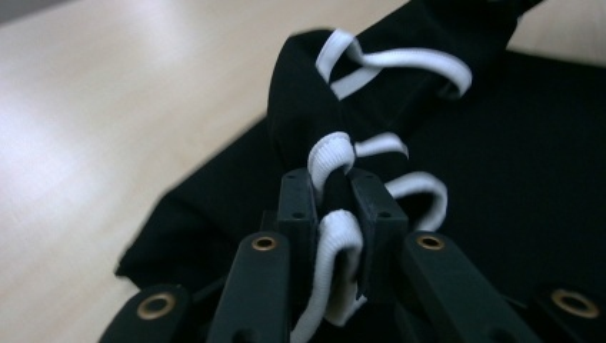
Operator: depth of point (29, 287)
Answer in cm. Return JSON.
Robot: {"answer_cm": 15.6}
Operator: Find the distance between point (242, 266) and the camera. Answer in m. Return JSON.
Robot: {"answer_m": 0.063}
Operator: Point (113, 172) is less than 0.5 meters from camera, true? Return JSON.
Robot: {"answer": true}
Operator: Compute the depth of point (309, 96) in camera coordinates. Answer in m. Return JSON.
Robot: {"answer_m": 0.161}
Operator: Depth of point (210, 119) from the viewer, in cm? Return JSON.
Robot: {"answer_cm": 23.8}
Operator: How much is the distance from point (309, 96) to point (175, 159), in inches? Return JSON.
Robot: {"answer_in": 4.3}
